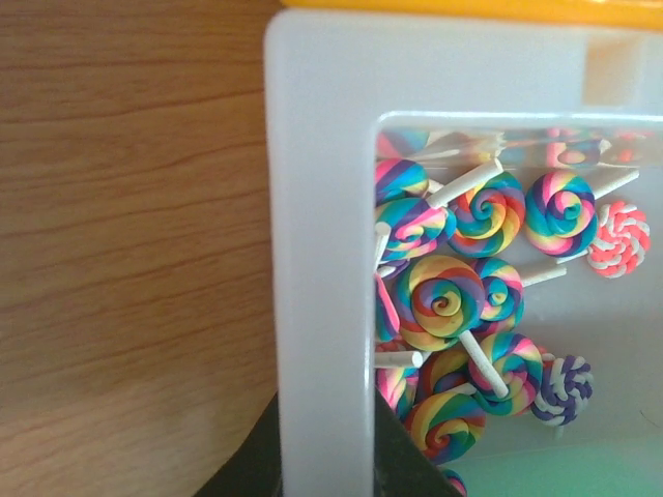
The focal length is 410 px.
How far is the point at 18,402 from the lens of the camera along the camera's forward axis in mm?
97

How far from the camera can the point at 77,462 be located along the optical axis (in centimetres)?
10.4

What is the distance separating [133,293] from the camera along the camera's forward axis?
10.3 cm

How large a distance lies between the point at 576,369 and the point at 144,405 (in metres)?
0.14

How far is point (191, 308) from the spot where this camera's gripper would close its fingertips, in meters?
0.04

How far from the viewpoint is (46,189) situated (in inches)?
3.66

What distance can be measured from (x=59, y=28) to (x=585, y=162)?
0.14 m

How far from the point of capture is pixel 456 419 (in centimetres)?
12.0

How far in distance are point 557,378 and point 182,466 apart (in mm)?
121

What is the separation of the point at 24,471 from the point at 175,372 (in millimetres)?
42

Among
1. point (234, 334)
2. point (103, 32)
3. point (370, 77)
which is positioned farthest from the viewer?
point (234, 334)

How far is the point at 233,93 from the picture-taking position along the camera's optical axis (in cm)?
10.5

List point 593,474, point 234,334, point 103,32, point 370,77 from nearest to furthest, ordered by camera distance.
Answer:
point 370,77
point 103,32
point 234,334
point 593,474

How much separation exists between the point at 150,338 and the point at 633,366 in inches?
6.67

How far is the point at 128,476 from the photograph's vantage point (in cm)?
11.0

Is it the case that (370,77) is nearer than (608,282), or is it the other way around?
(370,77)

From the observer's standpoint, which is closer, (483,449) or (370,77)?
(370,77)

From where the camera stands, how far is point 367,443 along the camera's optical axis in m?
0.06

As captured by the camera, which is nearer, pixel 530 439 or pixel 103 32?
pixel 103 32

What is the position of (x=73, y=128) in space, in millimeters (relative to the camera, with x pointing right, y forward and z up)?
(-59, 93, 28)

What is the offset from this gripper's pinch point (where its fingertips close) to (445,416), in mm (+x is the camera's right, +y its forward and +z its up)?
(34, 24, -15)

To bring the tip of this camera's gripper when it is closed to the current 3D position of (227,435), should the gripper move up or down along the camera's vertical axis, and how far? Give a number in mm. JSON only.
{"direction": "down", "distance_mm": 20}

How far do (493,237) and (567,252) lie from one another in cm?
2.9

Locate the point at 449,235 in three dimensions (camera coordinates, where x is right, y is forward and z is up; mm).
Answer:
(35, 116, 4)

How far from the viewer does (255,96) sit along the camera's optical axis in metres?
0.11

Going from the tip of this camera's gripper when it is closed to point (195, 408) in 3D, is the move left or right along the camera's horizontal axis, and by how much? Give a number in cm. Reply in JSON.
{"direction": "left", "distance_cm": 3.8}

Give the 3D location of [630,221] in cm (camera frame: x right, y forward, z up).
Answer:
(10.2, 13.5, 1.0)
